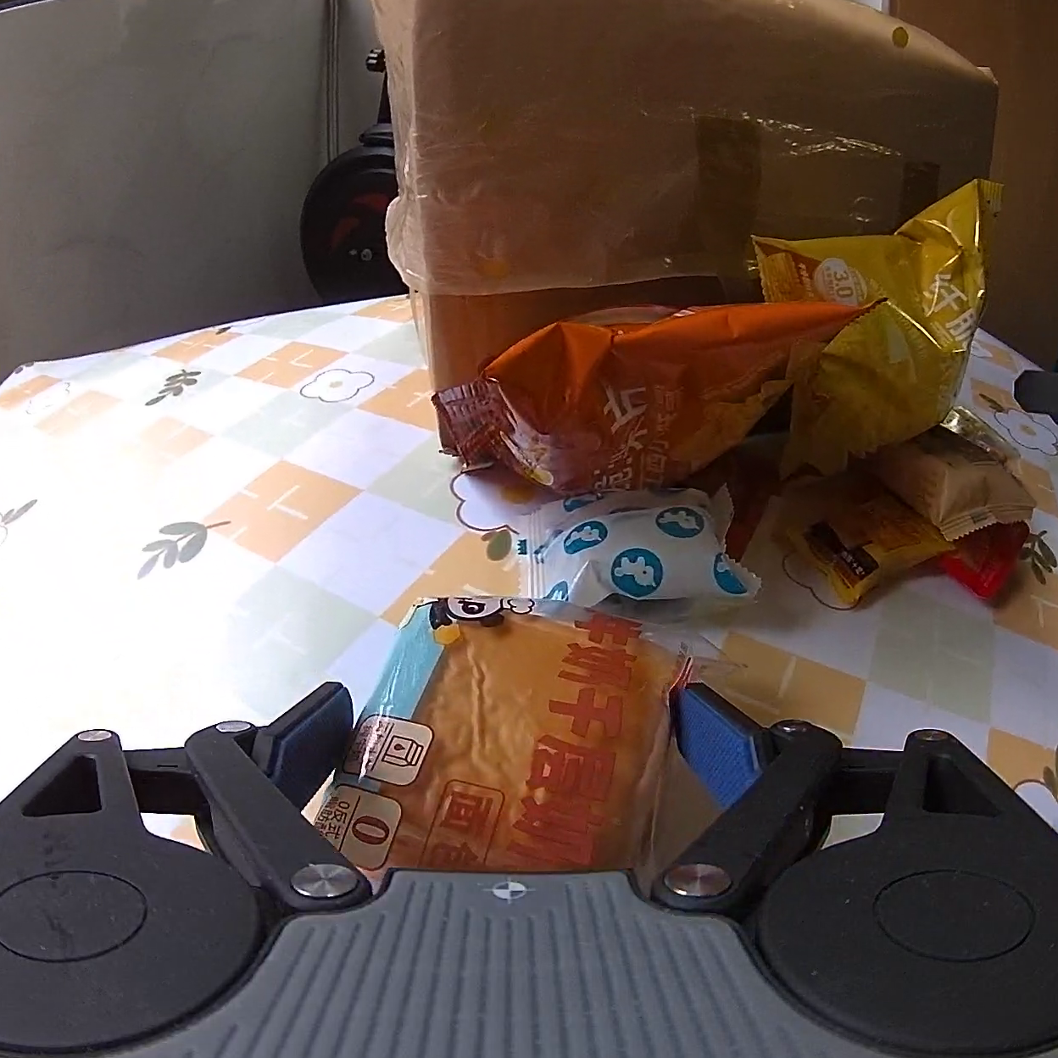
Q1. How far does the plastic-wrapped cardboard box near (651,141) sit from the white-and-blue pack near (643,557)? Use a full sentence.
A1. Measured in 3D, the distance from the white-and-blue pack near (643,557) to the plastic-wrapped cardboard box is 6.1 in.

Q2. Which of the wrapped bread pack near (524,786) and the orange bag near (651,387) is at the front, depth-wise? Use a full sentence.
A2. Of the wrapped bread pack near (524,786) and the orange bag near (651,387), the lower depth value goes to the wrapped bread pack.

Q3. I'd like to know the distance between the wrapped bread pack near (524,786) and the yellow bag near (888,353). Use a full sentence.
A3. The wrapped bread pack near (524,786) and the yellow bag near (888,353) are 7.5 in apart.

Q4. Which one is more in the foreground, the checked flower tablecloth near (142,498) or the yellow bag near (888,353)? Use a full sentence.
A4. Between the checked flower tablecloth and the yellow bag near (888,353), the one that comes first in depth is the yellow bag.

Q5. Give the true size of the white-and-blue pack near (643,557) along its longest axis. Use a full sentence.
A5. Along its longest axis, the white-and-blue pack near (643,557) measures 2.9 in.

